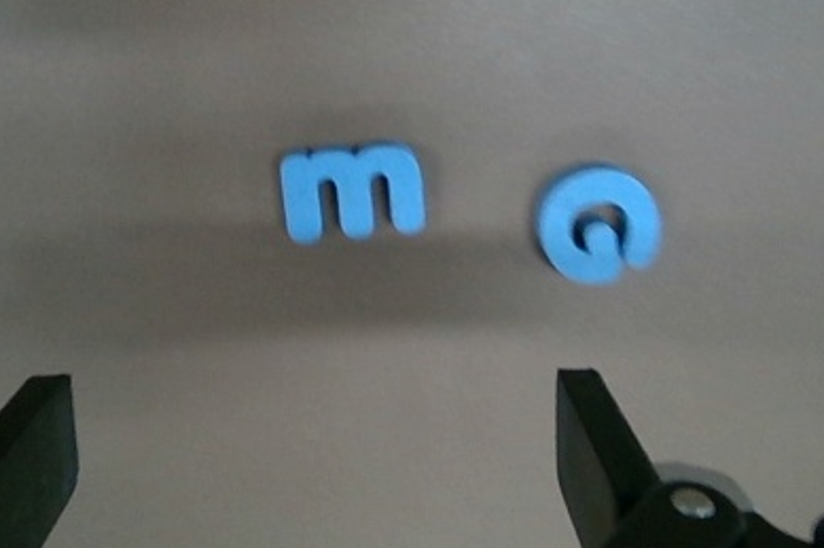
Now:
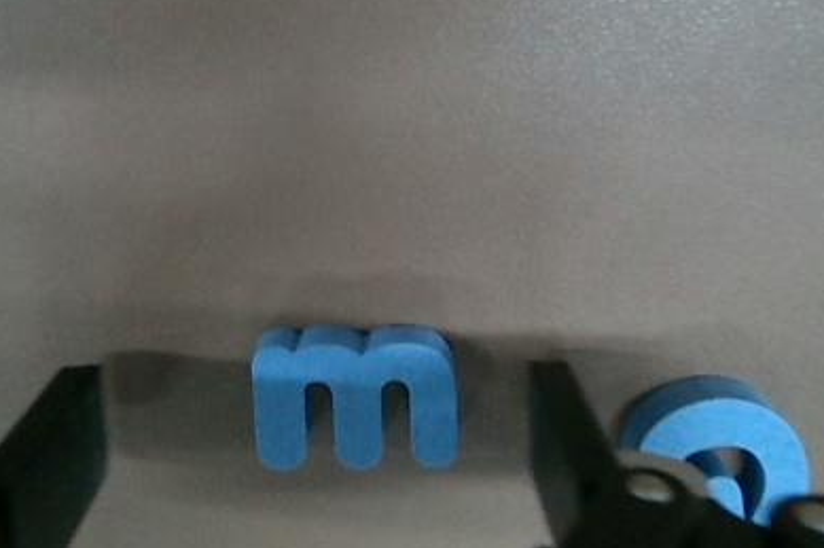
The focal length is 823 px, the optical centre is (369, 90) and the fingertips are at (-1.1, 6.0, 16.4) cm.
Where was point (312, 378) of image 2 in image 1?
[322, 177]
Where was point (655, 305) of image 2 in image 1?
[554, 117]
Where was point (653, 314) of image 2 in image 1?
[552, 122]
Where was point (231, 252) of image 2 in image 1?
[260, 97]
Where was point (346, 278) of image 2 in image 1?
[341, 108]
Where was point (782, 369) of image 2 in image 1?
[640, 151]
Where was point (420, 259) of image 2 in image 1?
[389, 94]
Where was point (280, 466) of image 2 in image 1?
[304, 240]
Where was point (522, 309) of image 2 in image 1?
[460, 123]
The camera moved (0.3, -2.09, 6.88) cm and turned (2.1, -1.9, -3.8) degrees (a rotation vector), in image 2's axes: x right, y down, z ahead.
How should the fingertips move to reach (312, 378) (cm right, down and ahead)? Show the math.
Same point in image 1: (322, 177)
Lens distortion: small
Corrected for the turn = (322, 177) rotated by (-2.1, 1.9, 3.8) degrees = (342, 205)
Disparity in y = 205 - 378 = -173 px
Pixels from centre = 205 - 90 = 115 px
Depth = (focal length * move down - pixels from centre * move ahead) / disparity = (823 * (-2.09) - 115 * 6.88) / (-173) = (-1720.07 - 791.2) / (-173) = -2511.27 / (-173) = 14.5 cm
Right of the camera = (x - centre x) * depth / focal length = (312 - 369) * 14.5 / 823 = -1.0 cm
Down from the camera = (y - centre y) * depth / focal length = (378 - 90) * 14.5 / 823 = 5.1 cm
Offset = (right, down, depth) - fingertips = (-1.0, 5.1, 14.5) - (-1.1, 6.0, 16.4) = (0.1, -0.9, -1.9) cm
Is that point where the fingertips would close? maybe
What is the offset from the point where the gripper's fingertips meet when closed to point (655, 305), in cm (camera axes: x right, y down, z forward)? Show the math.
Same point in image 1: (554, 117)
Lens distortion: small
Corrected for the turn = (554, 117) rotated by (-2.1, 1.9, 3.8) degrees = (580, 161)
Disparity in y = 161 - 305 = -144 px
Pixels from centre = 161 - 90 = 71 px
Depth = (focal length * move down - pixels from centre * move ahead) / disparity = (823 * (-2.09) - 71 * 6.88) / (-144) = (-1720.07 - 488.48) / (-144) = -2208.55 / (-144) = 15.3 cm
Right of the camera = (x - centre x) * depth / focal length = (655 - 369) * 15.3 / 823 = 5.3 cm
Down from the camera = (y - centre y) * depth / focal length = (305 - 90) * 15.3 / 823 = 4.0 cm
Offset = (right, down, depth) - fingertips = (5.3, 4.0, 15.3) - (-1.1, 6.0, 16.4) = (6.4, -2.0, -1.1) cm
Is that point where the fingertips would close? no
